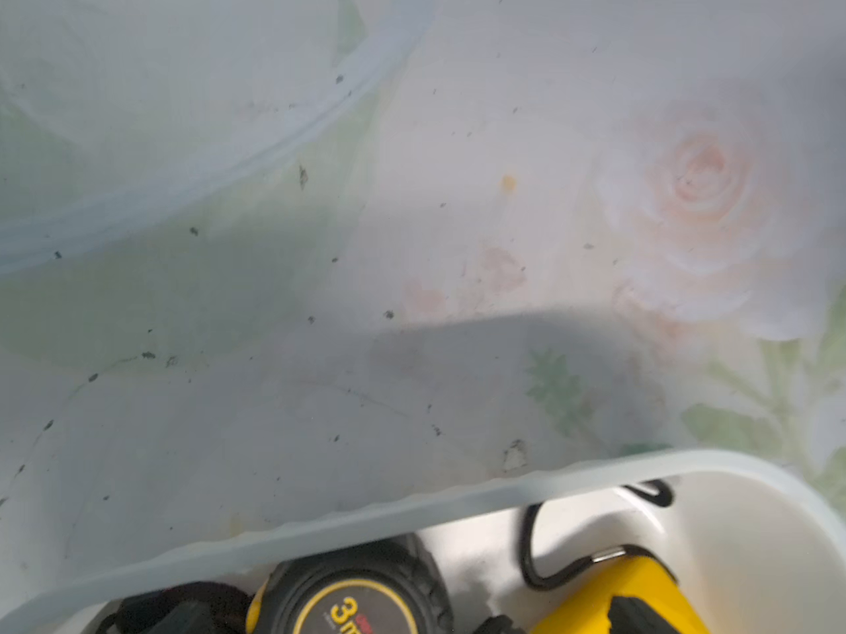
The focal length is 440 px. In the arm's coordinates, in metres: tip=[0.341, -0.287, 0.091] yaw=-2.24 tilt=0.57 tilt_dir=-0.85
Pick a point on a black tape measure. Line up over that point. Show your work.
Black tape measure: at (349, 623)
Going straight down, the gripper lands at: (391, 545)
Offset right in the picture: about -0.012 m
Offset up in the picture: about -0.021 m
Picture right, in the arm's axes = (cos(yaw), sin(yaw)) = (cos(-2.24), sin(-2.24)) = (-0.620, -0.784)
Picture up, in the arm's axes = (-sin(yaw), cos(yaw)) = (0.784, -0.620)
Move = offset right * picture right + offset up * picture up = -0.012 * (-0.620, -0.784) + (-0.021) * (0.784, -0.620) = (-0.009, 0.022) m
New position = tip + move = (0.341, -0.287) + (-0.009, 0.022) = (0.332, -0.265) m
Length of the move = sqrt((-0.009)^2 + 0.022^2) = 0.024 m
Lined up before the move (within 0.02 m)? 0.024 >= 0.02, so no
